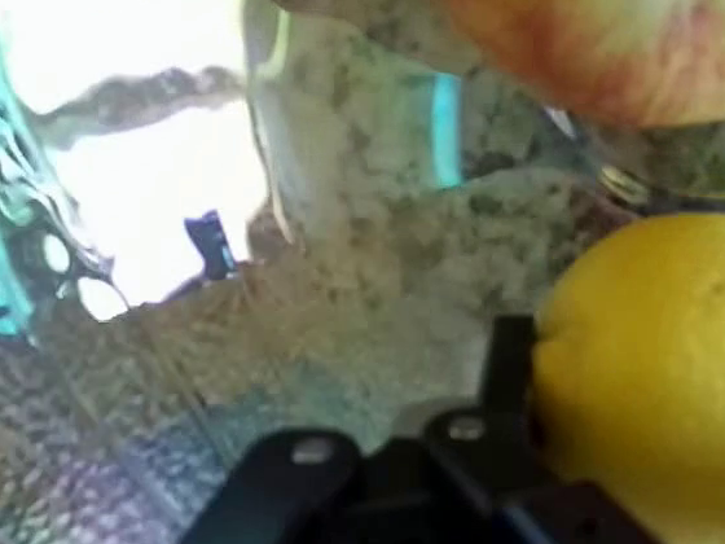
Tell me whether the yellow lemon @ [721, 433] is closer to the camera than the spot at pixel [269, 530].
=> No
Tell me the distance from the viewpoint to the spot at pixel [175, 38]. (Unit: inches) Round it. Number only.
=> 9
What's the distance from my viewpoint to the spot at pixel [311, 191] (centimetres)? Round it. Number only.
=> 23
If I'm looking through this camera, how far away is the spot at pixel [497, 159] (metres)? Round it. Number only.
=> 0.22
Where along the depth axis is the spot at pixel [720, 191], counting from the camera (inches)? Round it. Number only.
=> 8
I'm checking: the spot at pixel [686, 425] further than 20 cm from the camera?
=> No
